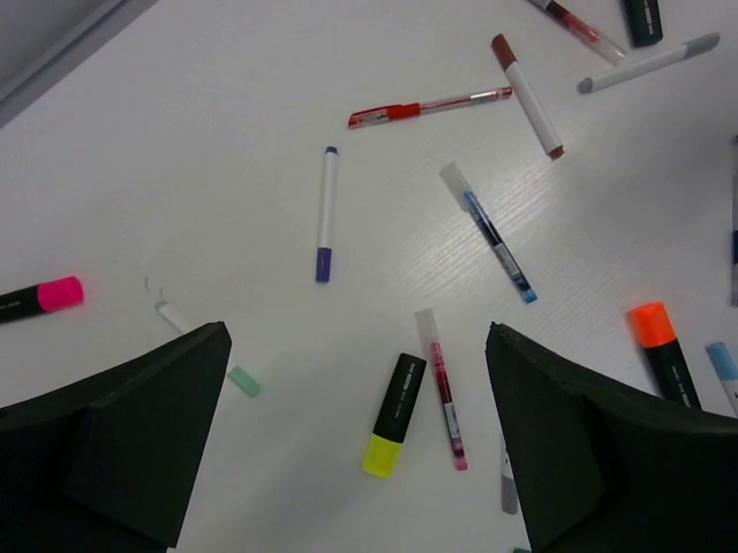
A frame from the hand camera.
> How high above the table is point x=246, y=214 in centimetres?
0
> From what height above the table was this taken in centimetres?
40
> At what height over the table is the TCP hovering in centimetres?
25
